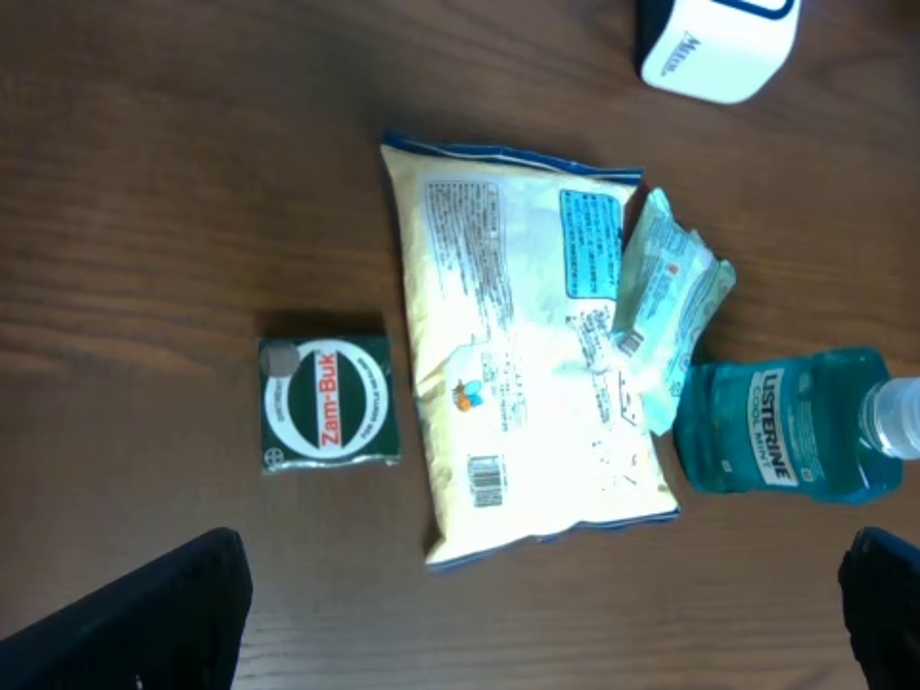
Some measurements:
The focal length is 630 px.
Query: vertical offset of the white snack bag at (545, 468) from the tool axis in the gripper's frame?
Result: down 11.5 cm
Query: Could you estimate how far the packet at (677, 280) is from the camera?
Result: approx. 36.0 cm
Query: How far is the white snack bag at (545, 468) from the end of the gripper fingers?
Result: approx. 20.9 cm
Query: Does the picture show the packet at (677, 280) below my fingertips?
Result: no
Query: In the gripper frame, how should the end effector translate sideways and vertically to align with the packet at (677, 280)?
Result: right 7.9 cm; down 5.2 cm
